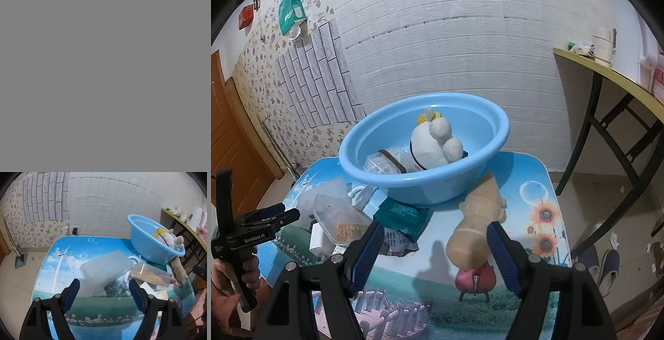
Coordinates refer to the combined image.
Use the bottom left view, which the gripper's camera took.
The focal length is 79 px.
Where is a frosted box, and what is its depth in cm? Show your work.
Position in the image: (106, 267)
Opposite edges: (100, 256), (113, 280)
Apparent span = √((113 − 100)² + (280 − 256)²) = 27 px
Real span ≈ 6.0 cm
Distance = focal length × real span / apparent span = 79 × 6.0 / 27 = 17.6 cm
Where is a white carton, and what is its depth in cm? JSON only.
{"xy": [148, 288], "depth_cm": 12.8}
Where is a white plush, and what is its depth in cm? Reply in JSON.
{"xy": [168, 240], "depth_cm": 19.1}
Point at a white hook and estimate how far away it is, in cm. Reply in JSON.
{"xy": [134, 258], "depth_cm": 22.4}
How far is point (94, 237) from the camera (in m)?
0.287
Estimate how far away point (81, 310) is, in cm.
12.2
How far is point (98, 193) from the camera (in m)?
0.473
